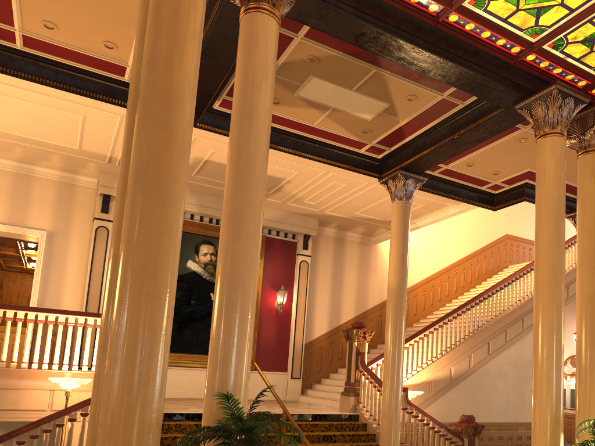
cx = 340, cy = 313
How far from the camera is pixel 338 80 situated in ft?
22.5

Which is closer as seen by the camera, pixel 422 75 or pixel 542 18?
pixel 542 18

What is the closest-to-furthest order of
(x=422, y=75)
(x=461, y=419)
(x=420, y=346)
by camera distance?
1. (x=422, y=75)
2. (x=461, y=419)
3. (x=420, y=346)

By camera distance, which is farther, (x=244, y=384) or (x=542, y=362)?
(x=542, y=362)

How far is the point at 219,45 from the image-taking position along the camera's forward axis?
5.77 metres

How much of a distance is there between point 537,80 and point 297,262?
7936 mm

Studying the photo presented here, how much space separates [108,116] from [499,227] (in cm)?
1320

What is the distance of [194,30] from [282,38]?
10.4 ft

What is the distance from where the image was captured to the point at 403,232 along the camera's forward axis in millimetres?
9001

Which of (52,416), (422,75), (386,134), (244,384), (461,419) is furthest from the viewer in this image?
(461,419)

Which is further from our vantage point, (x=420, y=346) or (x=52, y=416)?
(x=420, y=346)

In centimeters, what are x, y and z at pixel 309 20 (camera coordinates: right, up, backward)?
(-33, 306, -528)

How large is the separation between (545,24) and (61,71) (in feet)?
20.2

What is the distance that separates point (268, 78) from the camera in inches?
173

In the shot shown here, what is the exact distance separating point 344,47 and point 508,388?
865 centimetres

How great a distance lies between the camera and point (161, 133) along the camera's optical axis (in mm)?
3074

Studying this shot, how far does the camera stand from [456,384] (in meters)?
11.1

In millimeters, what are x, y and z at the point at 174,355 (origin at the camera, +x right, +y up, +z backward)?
(-3745, -984, -11630)

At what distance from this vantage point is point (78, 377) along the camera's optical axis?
24.6ft

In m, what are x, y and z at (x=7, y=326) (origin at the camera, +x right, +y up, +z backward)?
(-4.65, -0.19, -7.13)

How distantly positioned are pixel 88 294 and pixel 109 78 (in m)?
5.17

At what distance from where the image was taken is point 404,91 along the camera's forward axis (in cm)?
705

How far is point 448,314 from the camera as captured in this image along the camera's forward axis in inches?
439
